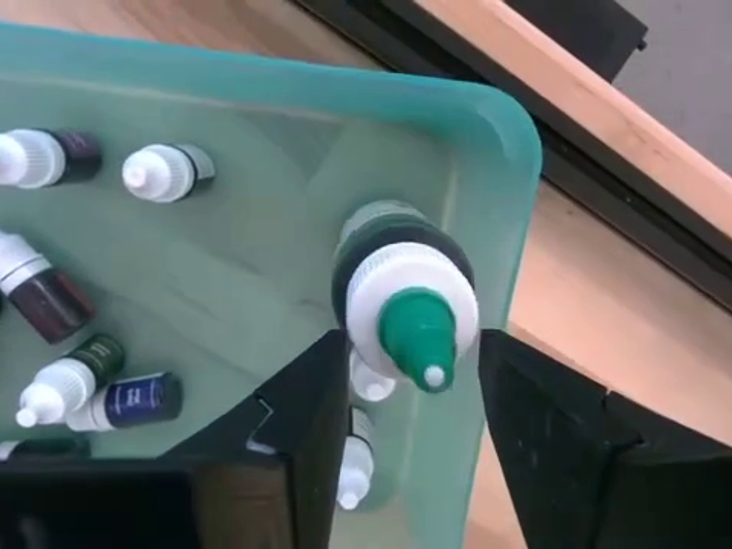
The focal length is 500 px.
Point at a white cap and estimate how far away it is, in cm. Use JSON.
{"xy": [19, 157], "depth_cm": 14.3}
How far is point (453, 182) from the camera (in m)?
0.192
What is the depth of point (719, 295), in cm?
19.6
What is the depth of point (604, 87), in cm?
18.7
